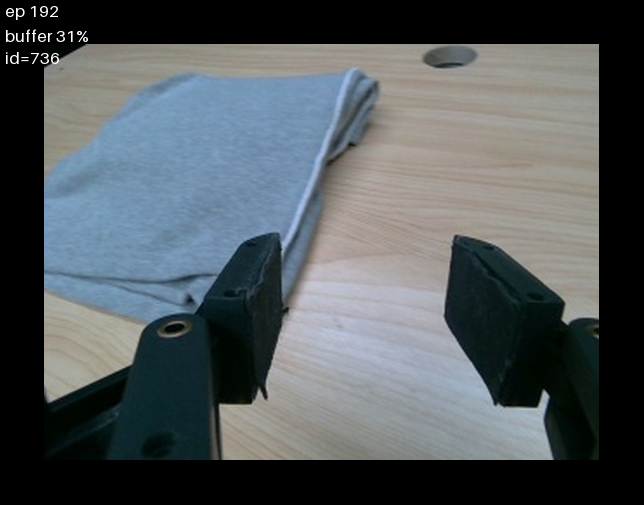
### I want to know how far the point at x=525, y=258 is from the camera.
It's 7.6 inches away.

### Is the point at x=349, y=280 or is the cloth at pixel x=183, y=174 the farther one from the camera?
The cloth at pixel x=183, y=174 is farther.

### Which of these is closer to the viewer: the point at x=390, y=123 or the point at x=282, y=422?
That would be the point at x=282, y=422.

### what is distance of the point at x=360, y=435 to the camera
I'd estimate 6.0 inches.

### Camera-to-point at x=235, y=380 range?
It's roughly 3.0 inches from the lens.

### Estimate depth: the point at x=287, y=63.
Roughly 16.0 inches.

